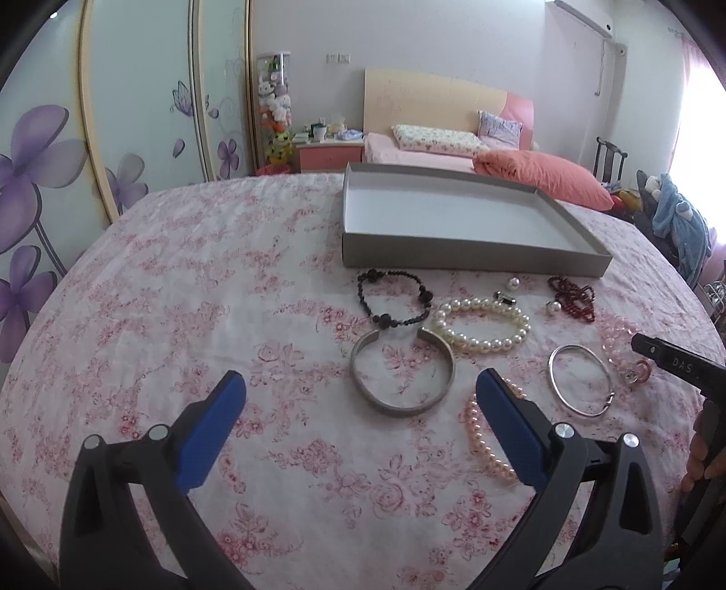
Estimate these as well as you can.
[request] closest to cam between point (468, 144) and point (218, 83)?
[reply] point (218, 83)
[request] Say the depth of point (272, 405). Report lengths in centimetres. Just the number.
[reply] 15.0
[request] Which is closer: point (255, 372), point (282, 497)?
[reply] point (282, 497)
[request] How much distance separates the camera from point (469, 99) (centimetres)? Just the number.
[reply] 168.8
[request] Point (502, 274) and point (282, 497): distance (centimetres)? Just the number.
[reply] 25.6
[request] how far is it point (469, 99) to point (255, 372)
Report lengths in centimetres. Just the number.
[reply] 239.9
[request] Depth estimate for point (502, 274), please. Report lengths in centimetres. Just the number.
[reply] 24.8
